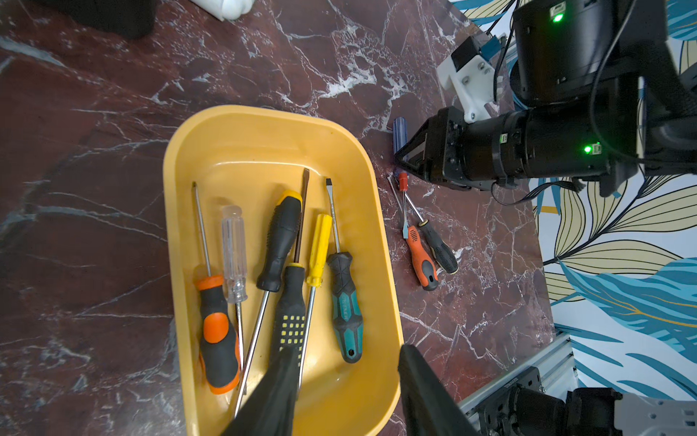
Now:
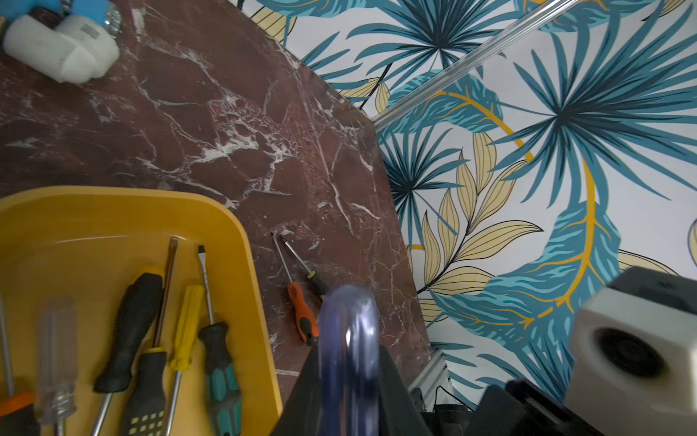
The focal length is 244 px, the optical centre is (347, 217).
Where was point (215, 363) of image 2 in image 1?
[342, 287]
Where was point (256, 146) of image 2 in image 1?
[374, 81]
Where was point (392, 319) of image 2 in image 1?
[510, 286]
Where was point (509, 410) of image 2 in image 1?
out of view
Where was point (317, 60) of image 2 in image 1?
out of view
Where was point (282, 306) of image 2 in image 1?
[396, 249]
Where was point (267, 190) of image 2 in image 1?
[384, 128]
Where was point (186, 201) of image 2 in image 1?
[321, 128]
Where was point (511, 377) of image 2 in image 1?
[683, 393]
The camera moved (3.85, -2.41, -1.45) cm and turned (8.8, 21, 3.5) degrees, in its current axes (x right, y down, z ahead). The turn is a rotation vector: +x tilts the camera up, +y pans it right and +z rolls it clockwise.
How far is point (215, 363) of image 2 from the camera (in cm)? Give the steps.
In image 1: (342, 287)
Lens distortion: small, but non-square pixels can throw off triangulation
Estimated depth: about 22.7 cm
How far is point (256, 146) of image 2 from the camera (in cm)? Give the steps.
In image 1: (374, 81)
Lens distortion: small, but non-square pixels can throw off triangulation
Estimated depth: about 38.4 cm
